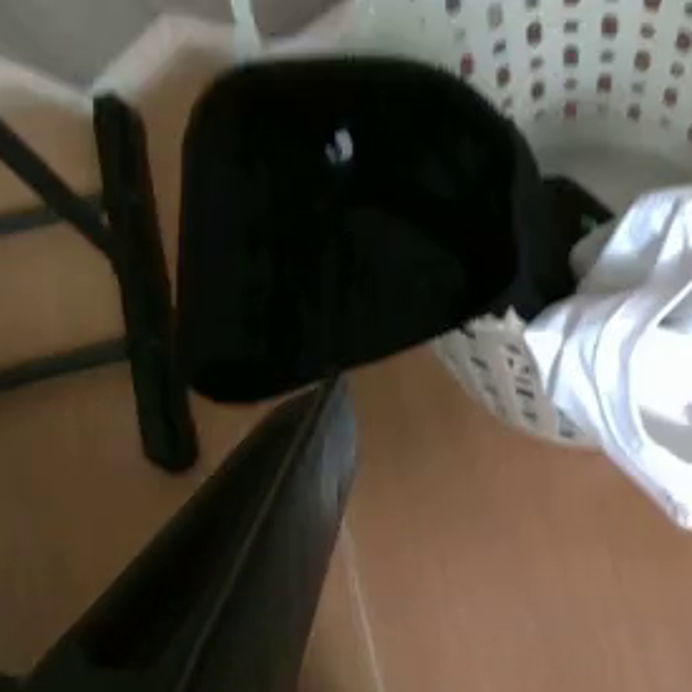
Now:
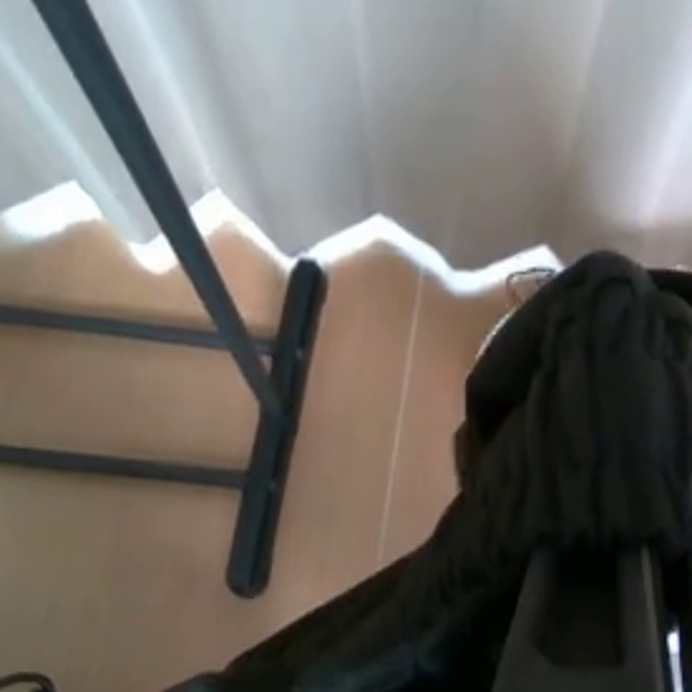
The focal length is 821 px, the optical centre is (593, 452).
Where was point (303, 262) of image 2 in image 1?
[101, 97]
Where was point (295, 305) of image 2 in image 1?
[109, 145]
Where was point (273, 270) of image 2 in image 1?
[76, 118]
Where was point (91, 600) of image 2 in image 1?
[13, 531]
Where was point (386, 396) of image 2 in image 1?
hidden
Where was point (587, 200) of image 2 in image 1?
out of view
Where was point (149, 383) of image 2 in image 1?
out of view
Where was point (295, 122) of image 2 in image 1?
out of view
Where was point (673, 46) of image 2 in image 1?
out of view
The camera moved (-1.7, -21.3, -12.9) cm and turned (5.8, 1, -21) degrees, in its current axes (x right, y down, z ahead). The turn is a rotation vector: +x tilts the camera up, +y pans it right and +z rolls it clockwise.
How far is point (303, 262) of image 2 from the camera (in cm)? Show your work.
Match in image 1: (101, 97)
Lens distortion: too large to triangulate
Depth by eye ~ 100.2 cm
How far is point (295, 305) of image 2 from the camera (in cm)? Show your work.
Match in image 1: (109, 145)
Lens distortion: too large to triangulate
Depth by eye ~ 97.9 cm
